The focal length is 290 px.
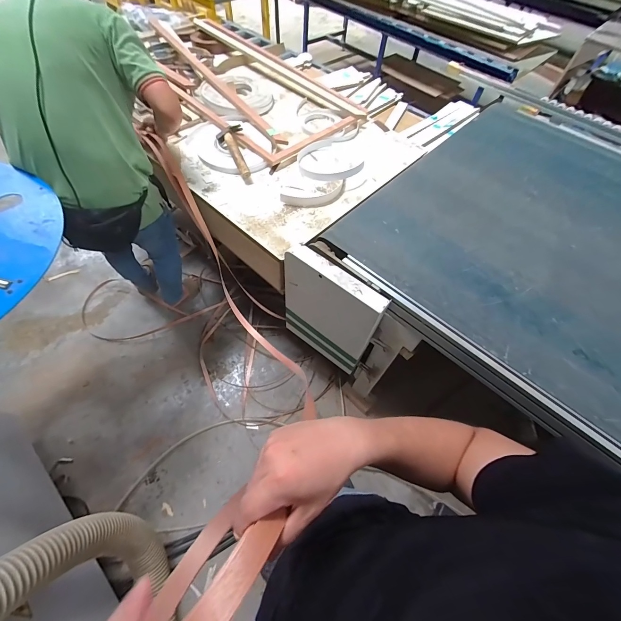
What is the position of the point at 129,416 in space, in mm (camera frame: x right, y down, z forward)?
(-857, 503, 1386)

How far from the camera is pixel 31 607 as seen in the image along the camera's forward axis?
27.81 inches

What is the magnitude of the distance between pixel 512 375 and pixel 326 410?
914 millimetres

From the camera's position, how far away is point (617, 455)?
0.640 metres

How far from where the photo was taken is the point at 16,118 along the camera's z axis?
77.5 centimetres

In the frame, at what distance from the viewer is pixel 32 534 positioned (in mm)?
835

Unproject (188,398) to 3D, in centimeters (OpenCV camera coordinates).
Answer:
(-60.9, 44.0, 146.6)

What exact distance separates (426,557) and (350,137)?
58.75 inches

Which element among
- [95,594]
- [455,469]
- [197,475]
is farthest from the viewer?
[197,475]

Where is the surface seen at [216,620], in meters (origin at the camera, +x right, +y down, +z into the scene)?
(-0.066, 0.219, 0.207)

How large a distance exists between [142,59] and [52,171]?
16.07 inches

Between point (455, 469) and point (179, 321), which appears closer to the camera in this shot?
point (455, 469)

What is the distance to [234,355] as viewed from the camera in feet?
5.242

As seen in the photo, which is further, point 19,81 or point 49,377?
point 49,377

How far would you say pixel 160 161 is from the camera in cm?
113.7

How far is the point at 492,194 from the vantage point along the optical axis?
111.6 cm

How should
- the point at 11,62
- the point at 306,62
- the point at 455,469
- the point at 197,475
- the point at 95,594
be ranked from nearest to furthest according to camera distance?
the point at 455,469 → the point at 11,62 → the point at 95,594 → the point at 197,475 → the point at 306,62

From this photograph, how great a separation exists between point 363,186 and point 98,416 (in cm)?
154.0

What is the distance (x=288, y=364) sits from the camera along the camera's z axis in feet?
3.161

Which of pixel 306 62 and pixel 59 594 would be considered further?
pixel 306 62

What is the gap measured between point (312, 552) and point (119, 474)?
1295 millimetres

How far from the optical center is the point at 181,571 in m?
0.343

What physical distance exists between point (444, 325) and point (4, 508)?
1.328 m
